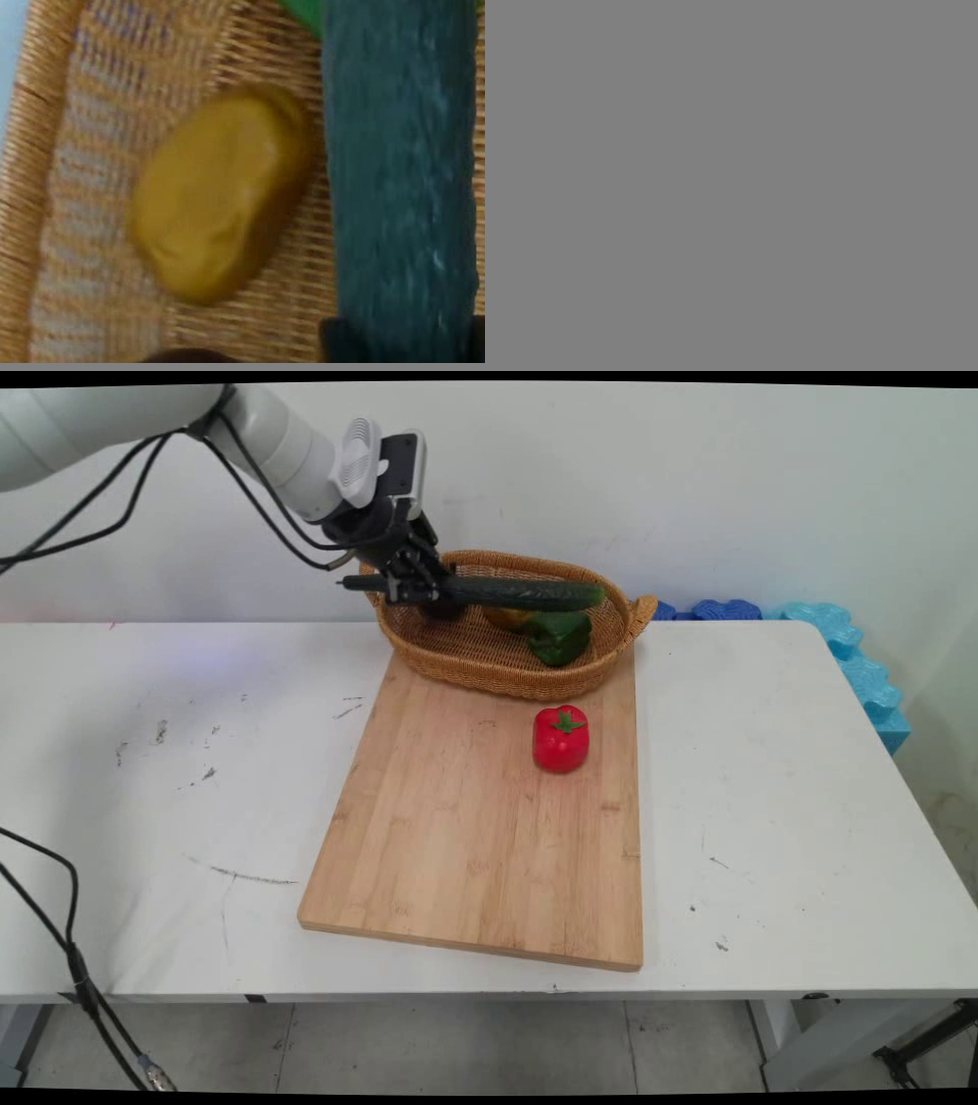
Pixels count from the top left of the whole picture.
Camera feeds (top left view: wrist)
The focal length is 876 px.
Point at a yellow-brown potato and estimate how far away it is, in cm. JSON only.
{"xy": [221, 196], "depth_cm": 30.1}
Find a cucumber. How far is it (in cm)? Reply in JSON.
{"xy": [401, 169], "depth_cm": 17.6}
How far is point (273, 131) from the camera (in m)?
0.297
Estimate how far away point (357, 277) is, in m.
0.185
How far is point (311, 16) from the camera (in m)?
0.286
